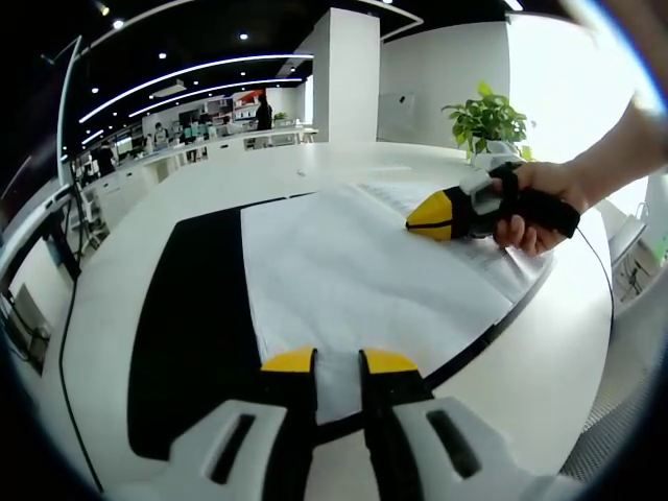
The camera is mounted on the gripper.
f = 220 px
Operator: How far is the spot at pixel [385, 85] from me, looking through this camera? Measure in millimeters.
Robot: around 2910 millimeters
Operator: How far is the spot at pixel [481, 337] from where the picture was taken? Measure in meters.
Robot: around 0.126 meters
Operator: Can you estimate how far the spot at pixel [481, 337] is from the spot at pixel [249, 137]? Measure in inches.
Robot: around 97.6 inches
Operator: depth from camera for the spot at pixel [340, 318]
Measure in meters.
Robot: around 0.143 meters
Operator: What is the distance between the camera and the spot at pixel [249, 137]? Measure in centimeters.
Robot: around 199.3 centimeters
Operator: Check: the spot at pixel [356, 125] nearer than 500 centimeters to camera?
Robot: yes
